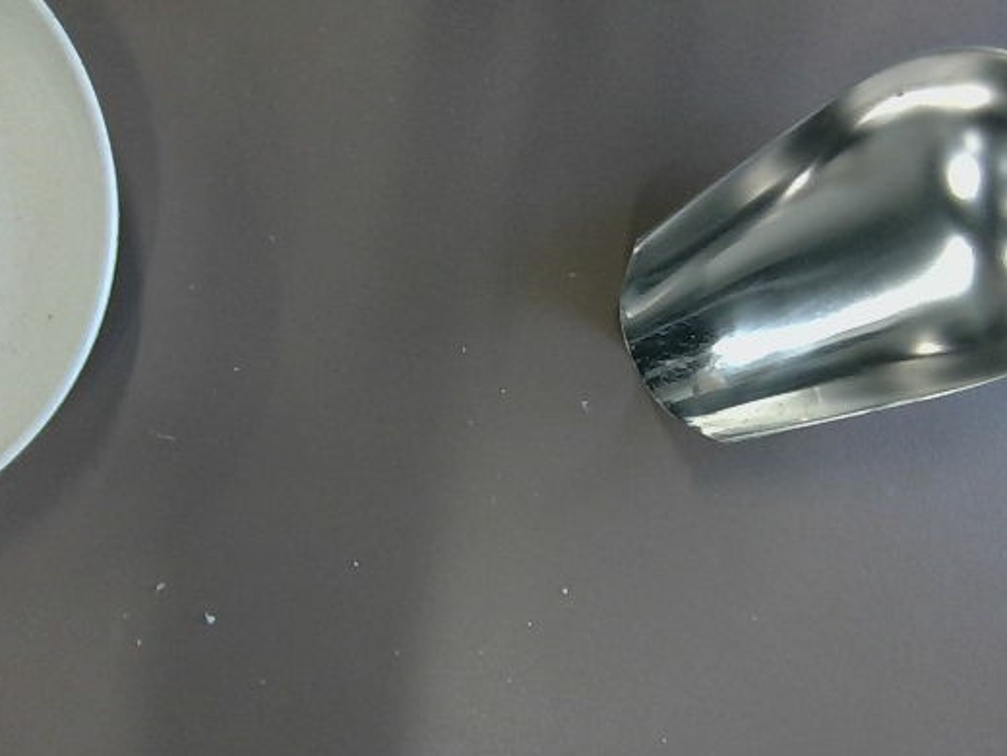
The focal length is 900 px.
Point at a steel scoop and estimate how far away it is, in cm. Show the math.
Location: (889, 241)
Endpoints: (858, 83), (960, 388)
Size in pixels = √((960 - 858)² + (388 - 83)²) = 322 px
Real size ≈ 9.9 cm
Depth = focal length · real size / size in pixels = 900 · 9.9 / 322 = 27.7 cm
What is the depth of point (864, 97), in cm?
27.1
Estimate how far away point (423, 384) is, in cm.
29.7
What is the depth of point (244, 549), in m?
0.298
